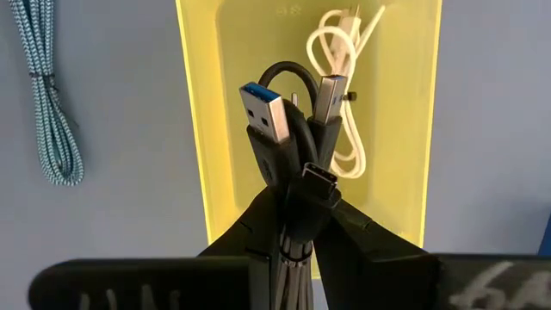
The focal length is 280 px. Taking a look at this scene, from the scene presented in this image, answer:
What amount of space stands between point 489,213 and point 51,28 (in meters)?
0.35

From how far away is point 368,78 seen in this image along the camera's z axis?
0.634 feet

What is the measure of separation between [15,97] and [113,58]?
77mm

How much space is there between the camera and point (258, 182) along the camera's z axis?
8.24 inches

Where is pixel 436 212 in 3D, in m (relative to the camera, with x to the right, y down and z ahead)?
(0.129, 0.048, 0.221)

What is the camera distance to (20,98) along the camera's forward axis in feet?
0.64

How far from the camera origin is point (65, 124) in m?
0.20

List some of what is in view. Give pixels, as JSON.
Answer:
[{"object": "black coiled cable", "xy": [293, 173]}, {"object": "white cable", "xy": [352, 62]}]

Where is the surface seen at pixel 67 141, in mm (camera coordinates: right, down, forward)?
(-151, -7, 203)

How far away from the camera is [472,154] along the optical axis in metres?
0.21

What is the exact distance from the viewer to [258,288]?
0.133 ft

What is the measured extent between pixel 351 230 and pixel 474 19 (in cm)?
19.7

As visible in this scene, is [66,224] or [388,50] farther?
[66,224]

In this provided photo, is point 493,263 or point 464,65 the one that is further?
point 464,65

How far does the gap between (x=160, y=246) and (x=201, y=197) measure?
55 mm

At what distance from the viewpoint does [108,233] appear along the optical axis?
0.22 metres

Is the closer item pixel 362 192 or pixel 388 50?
pixel 388 50

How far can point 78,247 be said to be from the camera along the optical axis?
0.22 metres
